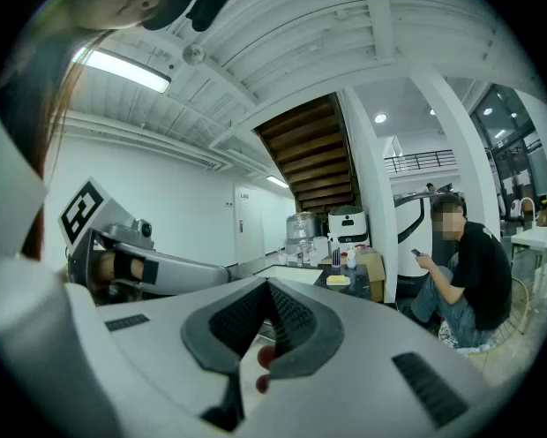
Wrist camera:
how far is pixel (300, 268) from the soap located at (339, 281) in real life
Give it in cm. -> ~40.8 centimeters
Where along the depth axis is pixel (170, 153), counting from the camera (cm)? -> ~176.6 centimeters
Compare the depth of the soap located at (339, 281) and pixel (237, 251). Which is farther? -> pixel (237, 251)
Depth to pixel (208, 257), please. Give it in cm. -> ~239.8 centimeters
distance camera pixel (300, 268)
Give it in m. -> ~1.005 meters
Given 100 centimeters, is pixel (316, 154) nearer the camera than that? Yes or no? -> no
